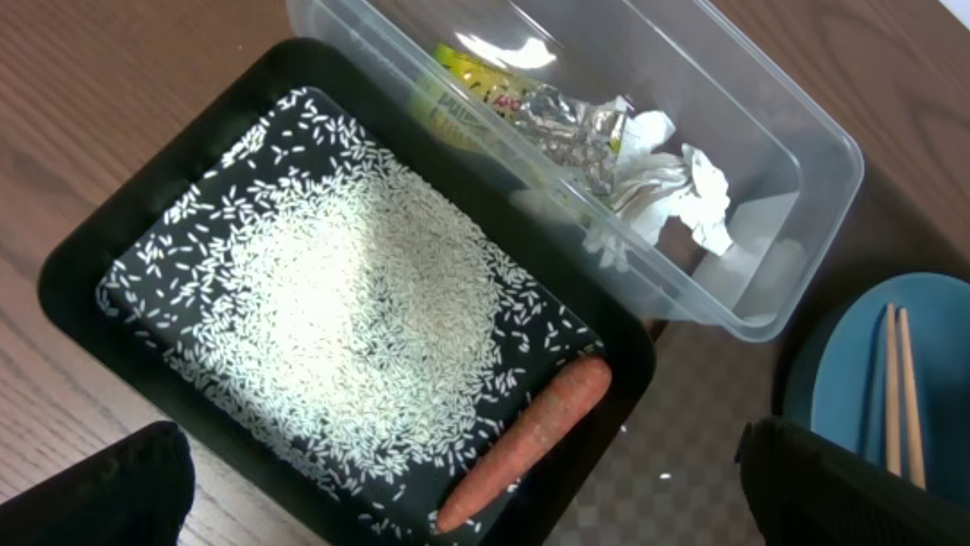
**Question:** Test item: indicate whether the black tray located at (76, 265) is located left or right of the gripper.
**Answer:** left

**Question:** find the forward offset of the black tray located at (76, 265) from the fingertips along the approach axis
Use cm.
**Answer:** about 17.4cm

